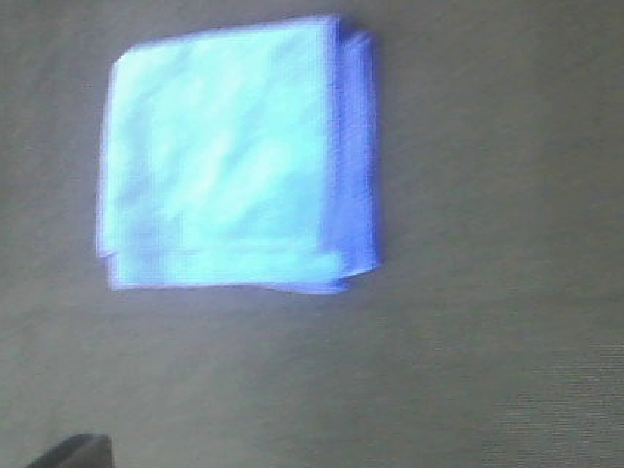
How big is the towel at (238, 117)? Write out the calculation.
True span ≈ 15.4 cm
Endpoints: (238, 28), (238, 284)
Span in pixels = 284 − 28 = 256 px
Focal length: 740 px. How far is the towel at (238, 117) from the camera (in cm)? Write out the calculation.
Depth = focal length × true span ÷ span in pixels = 740 × 15.4 ÷ 256 = 44.5 cm
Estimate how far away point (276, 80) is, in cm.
43.4
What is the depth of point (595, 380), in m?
0.385
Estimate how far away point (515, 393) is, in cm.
40.0
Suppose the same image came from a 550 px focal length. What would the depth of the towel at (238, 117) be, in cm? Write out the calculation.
Depth = focal length × true span ÷ span in pixels = 550 × 15.4 ÷ 256 = 33.1 cm
